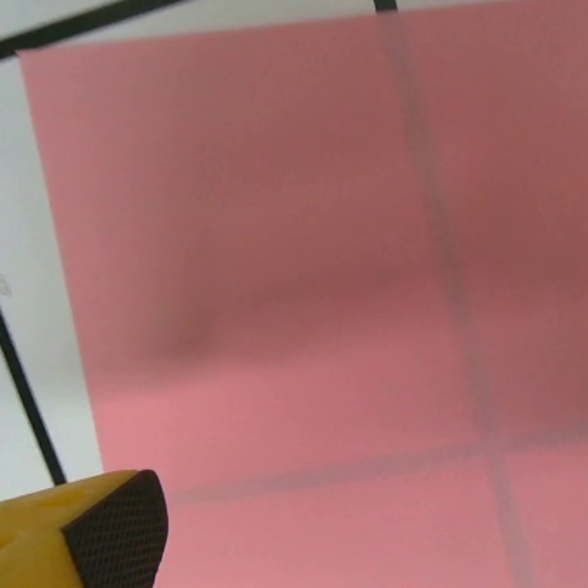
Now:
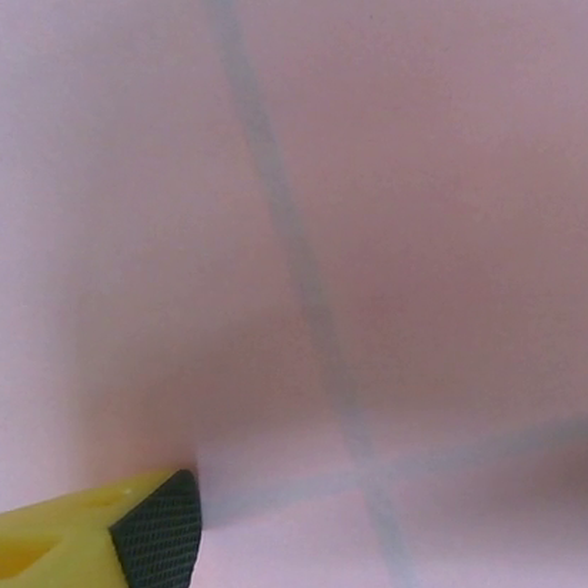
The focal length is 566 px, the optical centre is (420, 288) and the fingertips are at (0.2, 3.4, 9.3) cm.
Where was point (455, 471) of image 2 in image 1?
[563, 448]
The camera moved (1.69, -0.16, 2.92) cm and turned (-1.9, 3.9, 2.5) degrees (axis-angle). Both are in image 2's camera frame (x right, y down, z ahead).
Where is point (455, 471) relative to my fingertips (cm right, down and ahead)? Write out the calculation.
Same point in image 1: (563, 448)
Lens distortion: small
Without the rotation = (563, 448) rotated by (1.9, -3.9, -2.5) degrees = (528, 420)
Disparity in x = 528 − 455 = 73 px
Pixels from centre = 528 − 420 = 108 px
Depth = (focal length × move right − pixels from centre × move ahead) / disparity = (566 × 1.69 − 108 × 2.92) / 73 = (956.54 − 315.36) / 73 = 641.18 / 73 = 8.8 cm
Right of the camera = (x − centre x) × depth / focal length = (455 − 420) × 8.8 / 566 = 0.5 cm
Down from the camera = (y − centre y) × depth / focal length = (471 − 288) × 8.8 / 566 = 2.8 cm
From the fingertips = (right, down, depth) − fingertips = (0.5, 2.8, 8.8) − (0.2, 3.4, 9.3) = (0.3, -0.6, -0.5) cm
Between the fingers? yes
